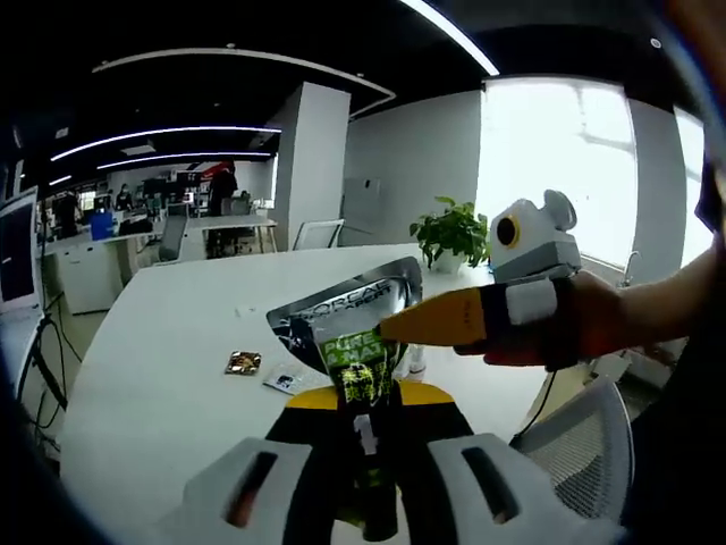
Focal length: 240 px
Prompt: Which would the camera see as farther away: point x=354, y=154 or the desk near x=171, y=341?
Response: I'd go with point x=354, y=154.

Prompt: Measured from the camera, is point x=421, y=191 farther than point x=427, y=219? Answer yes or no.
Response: yes

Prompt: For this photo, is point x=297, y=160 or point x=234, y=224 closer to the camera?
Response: Point x=234, y=224 is nearer the lens.

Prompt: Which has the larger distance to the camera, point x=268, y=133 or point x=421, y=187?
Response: I think point x=268, y=133.

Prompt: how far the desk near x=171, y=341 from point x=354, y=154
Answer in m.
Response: The distance is about 3.93 m.

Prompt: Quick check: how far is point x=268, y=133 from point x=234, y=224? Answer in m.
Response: They're about 3.69 m apart.

